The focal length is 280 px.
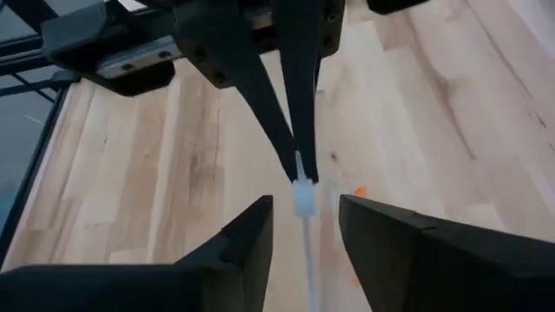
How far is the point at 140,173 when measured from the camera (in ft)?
1.163

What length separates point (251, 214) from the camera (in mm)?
86

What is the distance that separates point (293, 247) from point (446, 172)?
17.3 centimetres

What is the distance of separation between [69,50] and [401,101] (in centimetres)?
32.1

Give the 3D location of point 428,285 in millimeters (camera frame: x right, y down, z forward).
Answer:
(33, 28, 62)

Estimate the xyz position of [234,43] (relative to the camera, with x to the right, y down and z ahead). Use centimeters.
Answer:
(-1.8, -4.6, 11.2)

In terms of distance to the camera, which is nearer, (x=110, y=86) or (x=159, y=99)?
(x=110, y=86)

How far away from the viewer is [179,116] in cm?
38.7

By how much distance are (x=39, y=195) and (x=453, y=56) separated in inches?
22.29

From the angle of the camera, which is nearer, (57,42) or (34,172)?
(57,42)

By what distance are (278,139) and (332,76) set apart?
0.928ft

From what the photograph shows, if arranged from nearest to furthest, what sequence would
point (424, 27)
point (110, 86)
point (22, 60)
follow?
point (110, 86)
point (424, 27)
point (22, 60)

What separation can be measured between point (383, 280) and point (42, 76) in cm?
63.4

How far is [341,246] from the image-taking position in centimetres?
27.1

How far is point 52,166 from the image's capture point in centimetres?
38.8

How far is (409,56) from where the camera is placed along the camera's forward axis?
1.195 feet

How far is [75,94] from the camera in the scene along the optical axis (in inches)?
17.83

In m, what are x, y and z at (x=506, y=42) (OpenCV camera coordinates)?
(0.284, -0.144, 0.347)

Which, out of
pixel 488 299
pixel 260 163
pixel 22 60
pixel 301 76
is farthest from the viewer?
pixel 22 60

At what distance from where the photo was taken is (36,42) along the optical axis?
0.513 m

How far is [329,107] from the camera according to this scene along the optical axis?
13.74 inches

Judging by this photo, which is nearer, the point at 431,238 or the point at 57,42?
the point at 431,238

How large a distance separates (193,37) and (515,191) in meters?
0.313
